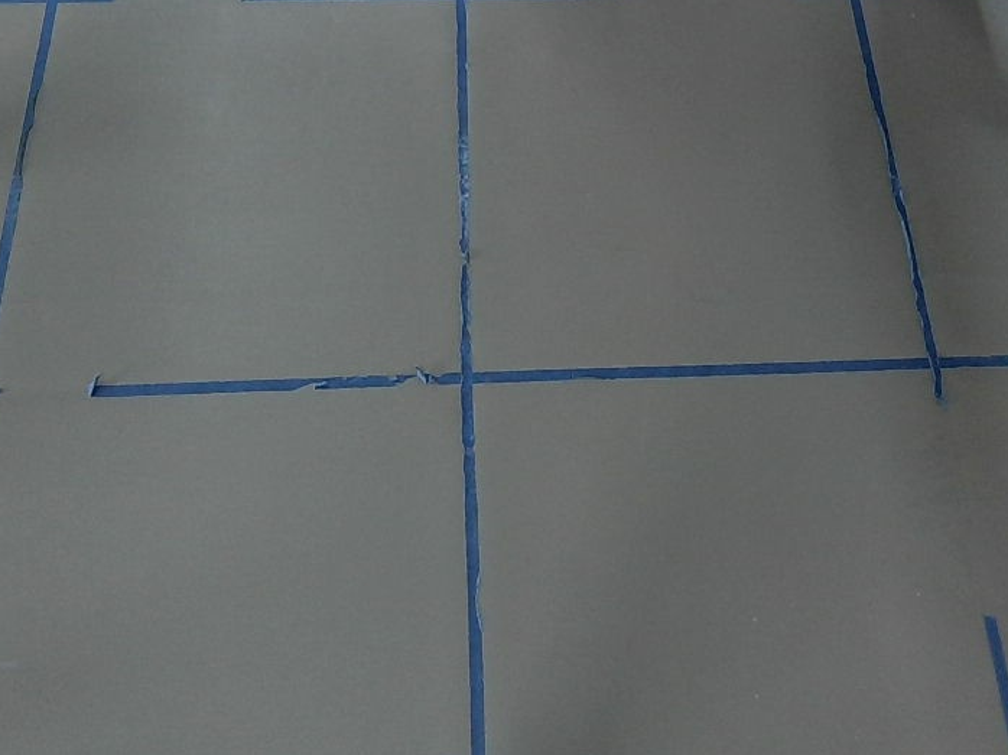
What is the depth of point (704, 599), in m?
0.771
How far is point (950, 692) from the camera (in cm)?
74.8
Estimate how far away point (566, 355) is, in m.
0.846
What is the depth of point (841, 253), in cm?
89.8
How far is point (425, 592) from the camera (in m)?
0.763
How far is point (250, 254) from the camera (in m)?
0.876
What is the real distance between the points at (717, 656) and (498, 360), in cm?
28.6
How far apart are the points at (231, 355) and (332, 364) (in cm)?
8.4
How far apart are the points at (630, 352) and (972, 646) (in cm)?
34.4
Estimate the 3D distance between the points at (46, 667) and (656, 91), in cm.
70.1
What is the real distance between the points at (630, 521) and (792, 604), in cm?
13.9
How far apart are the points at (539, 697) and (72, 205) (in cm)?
57.4
